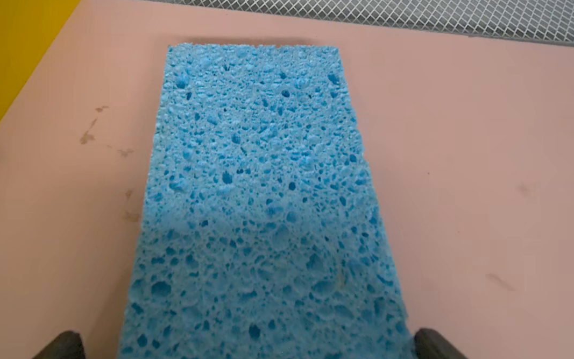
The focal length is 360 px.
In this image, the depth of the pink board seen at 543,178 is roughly 152 millimeters.
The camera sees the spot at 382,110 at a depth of 160 millimeters.
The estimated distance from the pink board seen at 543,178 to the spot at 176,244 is 140 millimeters.
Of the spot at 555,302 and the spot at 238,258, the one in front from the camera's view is the spot at 238,258.
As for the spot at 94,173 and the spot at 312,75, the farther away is the spot at 312,75.
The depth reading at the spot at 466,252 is 131 millimeters.
